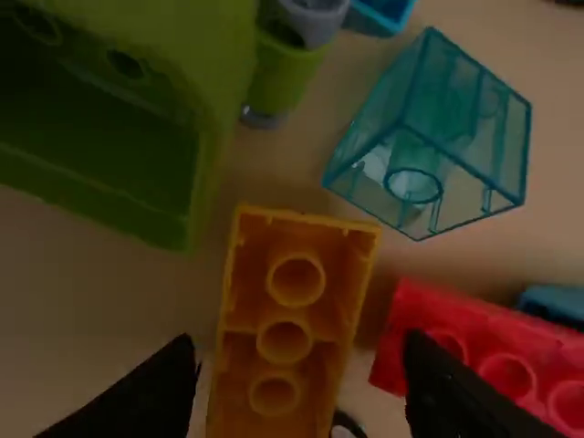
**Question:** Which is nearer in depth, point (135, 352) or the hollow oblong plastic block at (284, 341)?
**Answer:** hollow oblong plastic block at (284, 341)

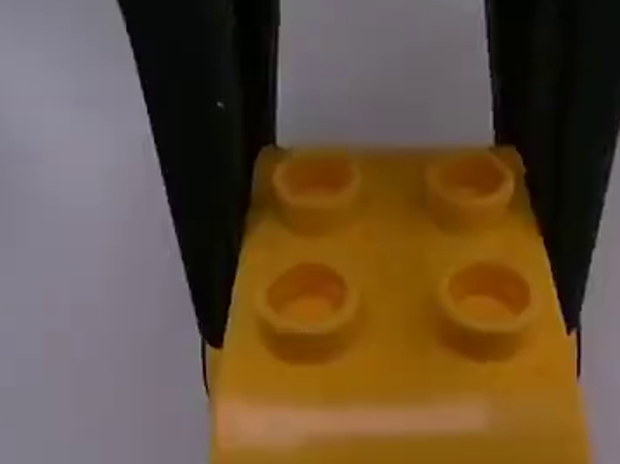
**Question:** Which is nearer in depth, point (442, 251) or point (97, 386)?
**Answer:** point (442, 251)

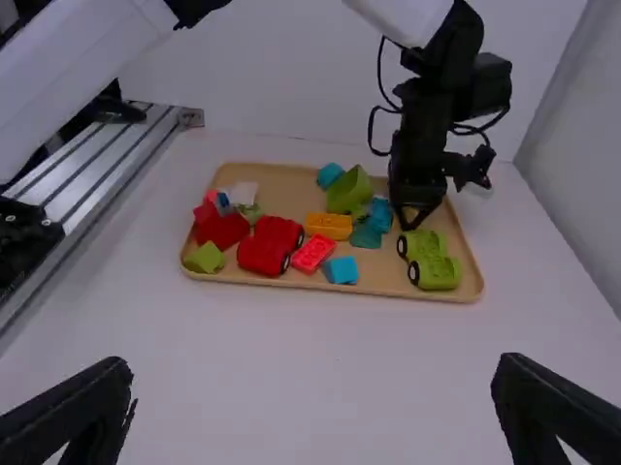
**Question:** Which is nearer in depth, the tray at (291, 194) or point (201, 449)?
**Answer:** point (201, 449)

